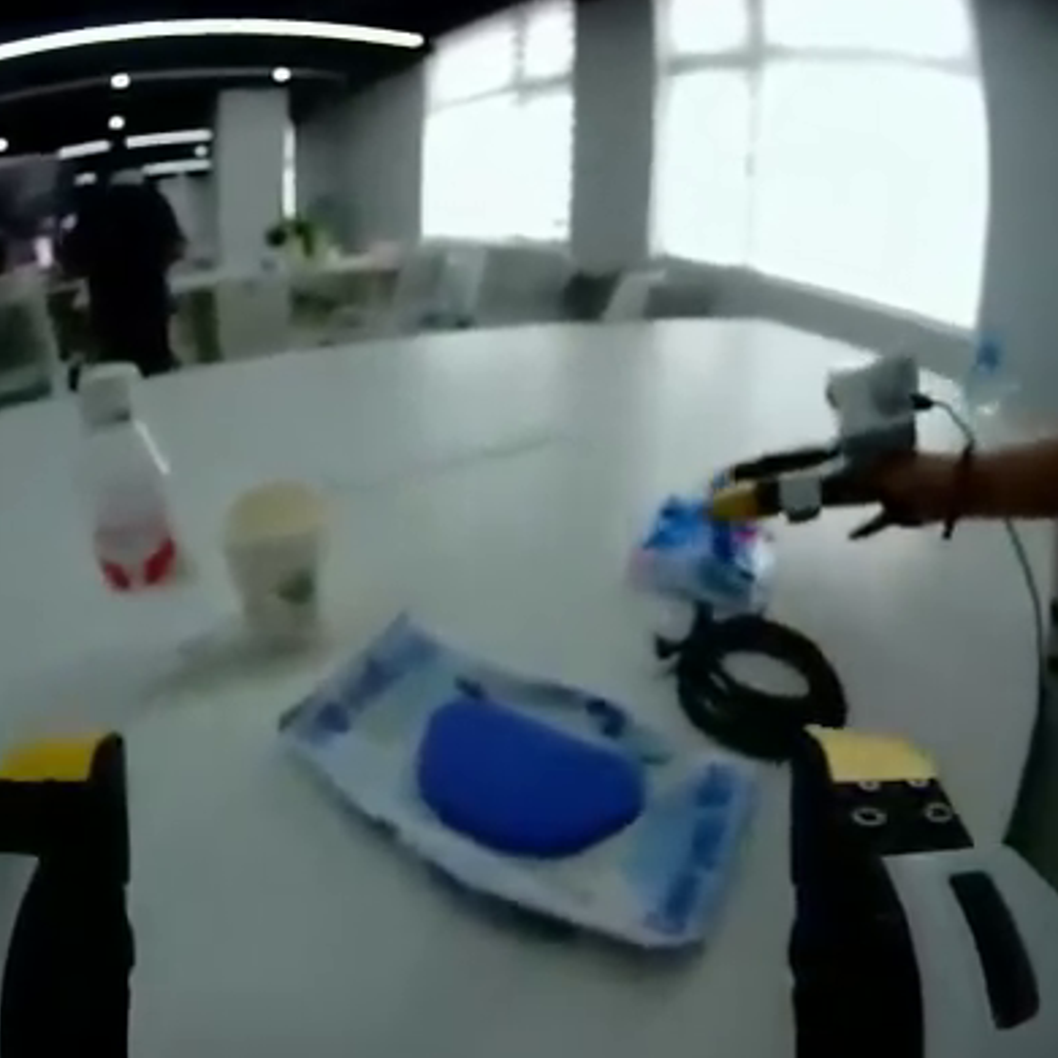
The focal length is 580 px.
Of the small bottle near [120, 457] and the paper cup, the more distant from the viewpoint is the paper cup.
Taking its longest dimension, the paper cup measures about 99 mm.
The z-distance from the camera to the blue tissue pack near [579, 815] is 210 mm.
